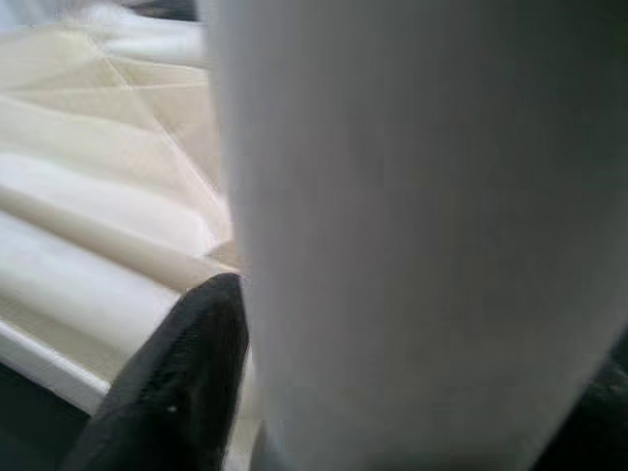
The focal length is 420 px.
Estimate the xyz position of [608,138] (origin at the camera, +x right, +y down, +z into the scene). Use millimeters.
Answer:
(37, -12, 51)

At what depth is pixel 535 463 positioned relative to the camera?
0.061 meters

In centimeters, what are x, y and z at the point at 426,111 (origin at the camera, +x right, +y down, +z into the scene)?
(1.4, -1.5, 5.1)

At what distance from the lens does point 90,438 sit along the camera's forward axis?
5.8 centimetres

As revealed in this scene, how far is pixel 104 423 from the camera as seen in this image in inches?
2.31

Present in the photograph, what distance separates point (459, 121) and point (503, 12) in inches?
0.49

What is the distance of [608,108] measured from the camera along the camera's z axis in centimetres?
4.8

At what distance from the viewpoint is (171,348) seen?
6.5 cm

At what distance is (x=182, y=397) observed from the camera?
62mm

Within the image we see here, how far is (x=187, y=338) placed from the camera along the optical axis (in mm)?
67

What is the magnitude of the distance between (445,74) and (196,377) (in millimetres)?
56

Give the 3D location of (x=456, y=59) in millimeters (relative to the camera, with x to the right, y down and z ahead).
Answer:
(16, -20, 48)

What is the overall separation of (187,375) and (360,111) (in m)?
0.047

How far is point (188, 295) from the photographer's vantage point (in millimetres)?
78

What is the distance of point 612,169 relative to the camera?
0.176 feet

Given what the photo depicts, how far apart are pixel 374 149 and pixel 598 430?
50mm
